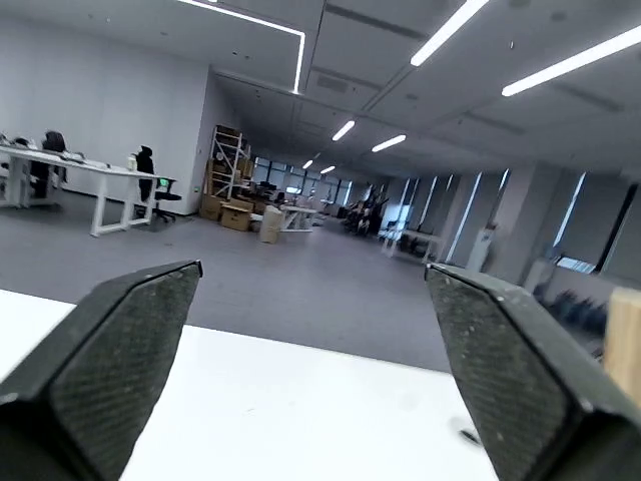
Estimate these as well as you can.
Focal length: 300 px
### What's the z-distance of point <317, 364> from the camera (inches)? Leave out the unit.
17.4

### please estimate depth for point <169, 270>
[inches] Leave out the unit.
3.3

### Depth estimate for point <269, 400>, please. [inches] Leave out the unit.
13.6

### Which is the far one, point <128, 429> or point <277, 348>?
point <277, 348>

